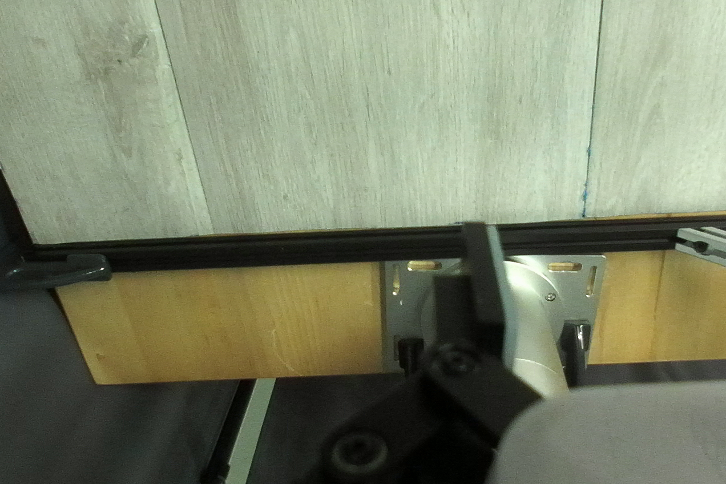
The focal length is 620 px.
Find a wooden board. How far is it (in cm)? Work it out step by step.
Location: (383, 61)
Opposite edges: (180, 87), (592, 87)
Size in pixels = 592 - 180 = 412 px
Actual size ≈ 30.4 cm
Distance from the camera = focal length × actual size / size in pixels = 620 × 30.4 / 412 = 45.7 cm
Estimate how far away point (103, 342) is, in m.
0.579
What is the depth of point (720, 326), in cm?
55.6
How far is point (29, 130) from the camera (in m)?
0.474
